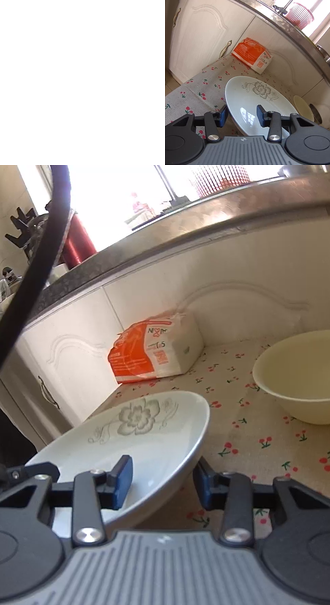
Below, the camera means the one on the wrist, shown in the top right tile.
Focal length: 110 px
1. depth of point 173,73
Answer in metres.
From the viewpoint of this photo, point 173,73 is 0.598 metres away.
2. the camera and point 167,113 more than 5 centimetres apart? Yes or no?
yes
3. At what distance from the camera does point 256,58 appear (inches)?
Along the camera's viewing axis, point 256,58 is 12.7 inches out.
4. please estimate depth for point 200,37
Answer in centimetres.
The z-distance from the camera to point 200,37 is 43.2 centimetres.
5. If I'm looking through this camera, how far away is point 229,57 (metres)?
From the viewpoint of this photo, point 229,57 is 0.304 metres away.
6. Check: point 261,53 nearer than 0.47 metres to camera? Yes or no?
yes
